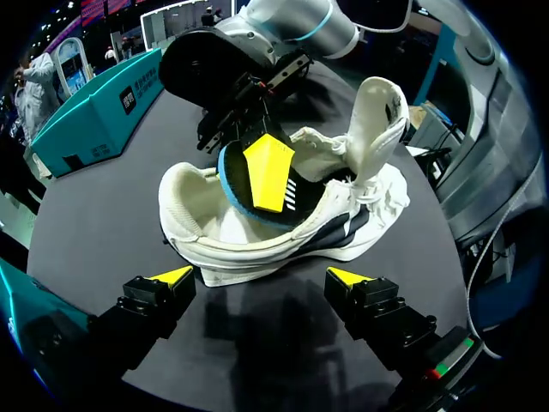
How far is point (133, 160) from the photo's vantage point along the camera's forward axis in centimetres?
25.2

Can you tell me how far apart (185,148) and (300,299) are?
0.909 feet

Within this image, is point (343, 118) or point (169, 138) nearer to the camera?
point (169, 138)

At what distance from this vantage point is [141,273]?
0.165 meters

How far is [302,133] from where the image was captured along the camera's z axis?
13.0cm

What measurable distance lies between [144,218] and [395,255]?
1.120ft

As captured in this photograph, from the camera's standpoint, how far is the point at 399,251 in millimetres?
198

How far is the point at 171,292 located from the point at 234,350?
0.411ft

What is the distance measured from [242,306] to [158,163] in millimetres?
245

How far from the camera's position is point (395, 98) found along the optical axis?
77 millimetres

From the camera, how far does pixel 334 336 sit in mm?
147

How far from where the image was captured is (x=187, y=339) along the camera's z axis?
13.6cm

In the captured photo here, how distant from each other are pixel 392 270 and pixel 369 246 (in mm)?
56

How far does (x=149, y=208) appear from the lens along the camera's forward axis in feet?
0.689

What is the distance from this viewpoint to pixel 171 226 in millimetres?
96

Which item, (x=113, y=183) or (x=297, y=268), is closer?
(x=297, y=268)

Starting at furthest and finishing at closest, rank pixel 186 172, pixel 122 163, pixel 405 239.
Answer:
pixel 122 163
pixel 405 239
pixel 186 172

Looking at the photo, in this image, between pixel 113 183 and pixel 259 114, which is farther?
pixel 113 183

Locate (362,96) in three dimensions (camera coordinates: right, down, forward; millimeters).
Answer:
(73, -85, 110)

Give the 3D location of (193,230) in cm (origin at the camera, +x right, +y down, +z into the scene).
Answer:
(-4.4, 1.5, 10.0)

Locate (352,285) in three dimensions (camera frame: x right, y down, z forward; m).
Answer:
(0.041, 0.040, 0.077)

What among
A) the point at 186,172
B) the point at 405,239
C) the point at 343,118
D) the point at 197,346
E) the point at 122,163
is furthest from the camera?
the point at 343,118

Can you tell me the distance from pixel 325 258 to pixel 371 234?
5.9 cm
